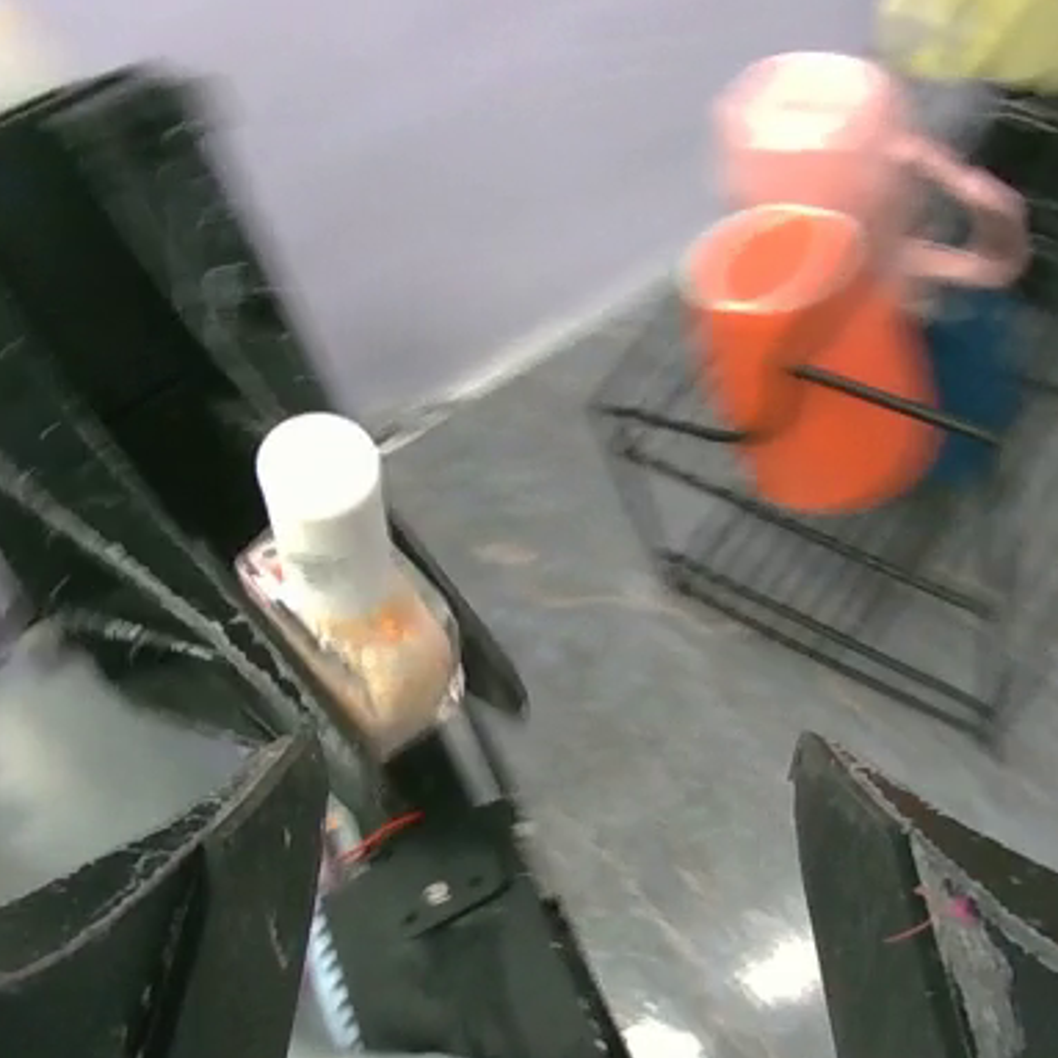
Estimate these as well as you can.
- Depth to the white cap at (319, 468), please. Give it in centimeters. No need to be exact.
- 14 centimeters
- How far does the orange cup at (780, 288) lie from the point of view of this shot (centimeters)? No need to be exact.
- 39 centimeters
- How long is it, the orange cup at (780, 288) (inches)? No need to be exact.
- 5 inches
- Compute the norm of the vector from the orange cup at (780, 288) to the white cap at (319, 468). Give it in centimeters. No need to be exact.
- 28 centimeters
